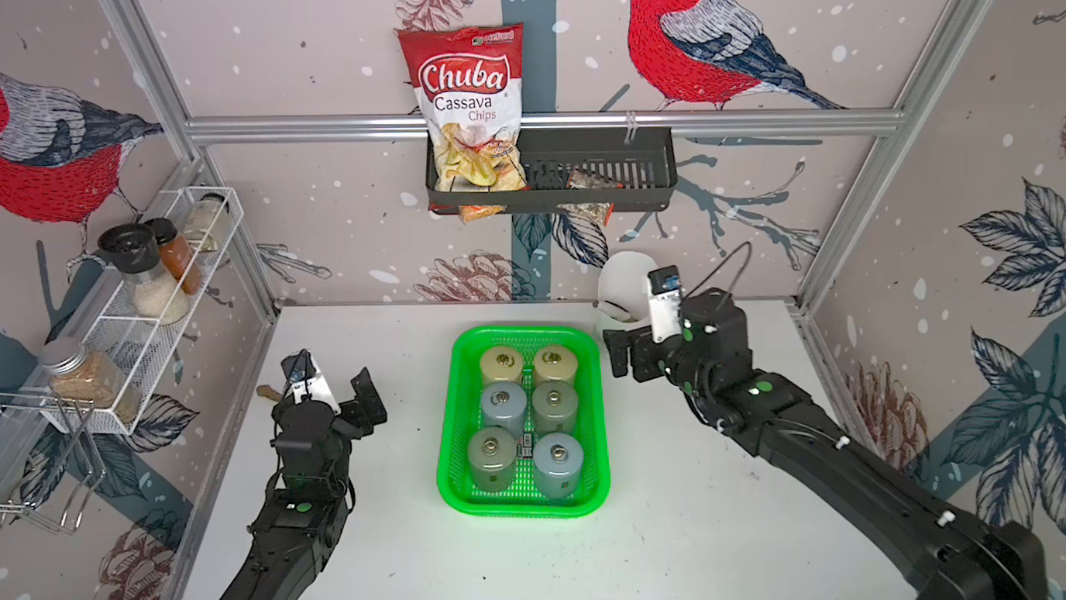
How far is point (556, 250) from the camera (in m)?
1.191
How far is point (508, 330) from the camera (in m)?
1.048
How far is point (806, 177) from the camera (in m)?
1.078
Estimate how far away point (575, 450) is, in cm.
89.6
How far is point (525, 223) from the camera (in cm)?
114.5
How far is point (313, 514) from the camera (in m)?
0.606
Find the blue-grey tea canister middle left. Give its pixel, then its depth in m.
(503, 404), 0.949 m
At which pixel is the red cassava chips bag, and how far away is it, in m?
(474, 121), 0.853 m
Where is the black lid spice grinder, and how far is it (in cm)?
(153, 294), 74.7 cm
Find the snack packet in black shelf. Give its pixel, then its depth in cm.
(579, 177), 93.5 cm
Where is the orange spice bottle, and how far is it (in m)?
(175, 252), 0.765 m
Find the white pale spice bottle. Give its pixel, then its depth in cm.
(204, 222), 86.1 cm
